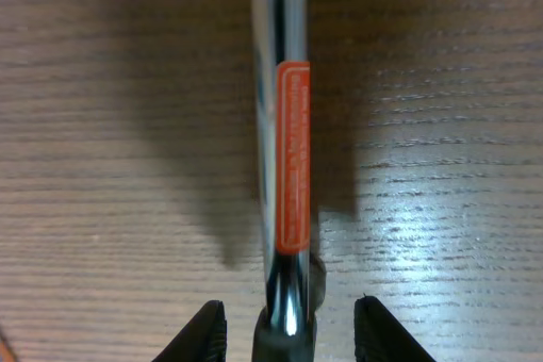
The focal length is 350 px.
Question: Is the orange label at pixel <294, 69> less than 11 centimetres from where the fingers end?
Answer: Yep

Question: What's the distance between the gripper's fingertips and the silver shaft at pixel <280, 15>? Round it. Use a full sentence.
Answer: From the end effector fingertips to the silver shaft at pixel <280, 15> it is 3 inches.

